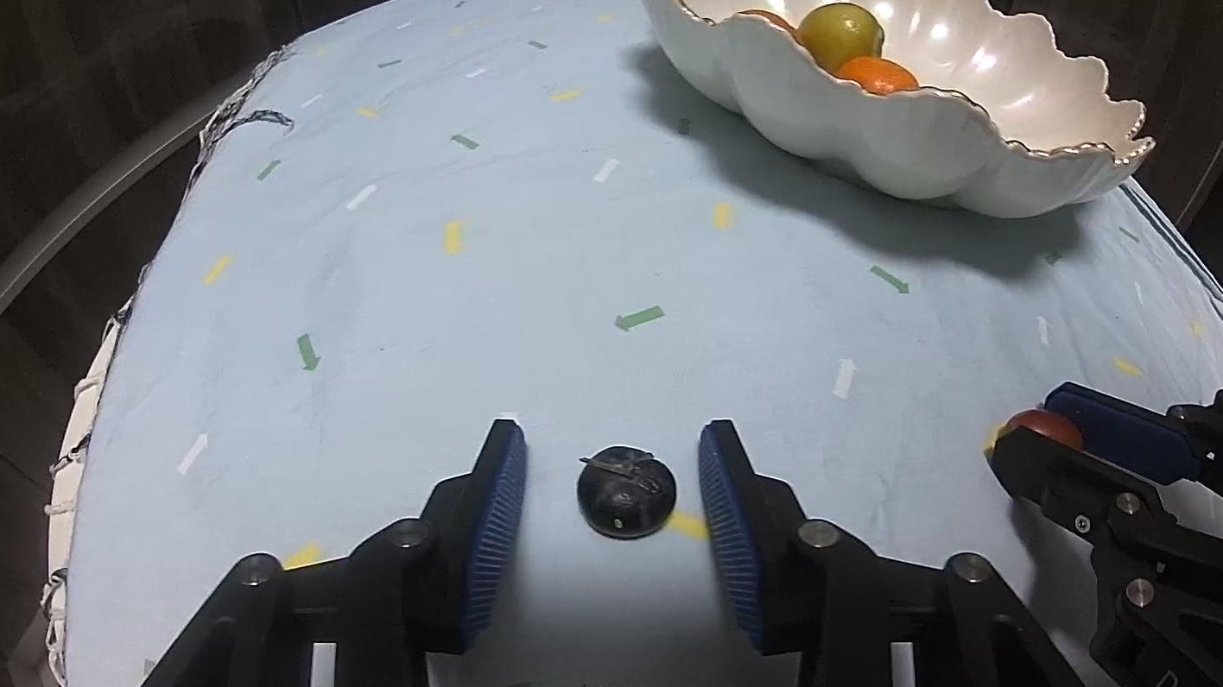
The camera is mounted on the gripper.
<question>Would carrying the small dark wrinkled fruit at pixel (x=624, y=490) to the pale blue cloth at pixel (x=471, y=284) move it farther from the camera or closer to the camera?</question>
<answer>farther</answer>
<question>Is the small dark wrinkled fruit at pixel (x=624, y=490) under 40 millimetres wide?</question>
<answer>yes</answer>
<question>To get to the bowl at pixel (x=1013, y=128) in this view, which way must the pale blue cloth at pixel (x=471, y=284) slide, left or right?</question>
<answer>right</answer>
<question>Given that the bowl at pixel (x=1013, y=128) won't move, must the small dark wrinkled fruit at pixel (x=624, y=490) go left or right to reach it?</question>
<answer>right</answer>
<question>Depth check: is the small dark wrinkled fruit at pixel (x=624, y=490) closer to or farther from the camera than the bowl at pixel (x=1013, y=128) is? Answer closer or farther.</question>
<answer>closer</answer>
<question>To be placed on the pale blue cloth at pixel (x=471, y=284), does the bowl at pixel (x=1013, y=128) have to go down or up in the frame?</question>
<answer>down</answer>
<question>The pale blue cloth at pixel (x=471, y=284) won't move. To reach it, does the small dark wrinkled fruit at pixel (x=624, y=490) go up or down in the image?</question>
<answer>up</answer>
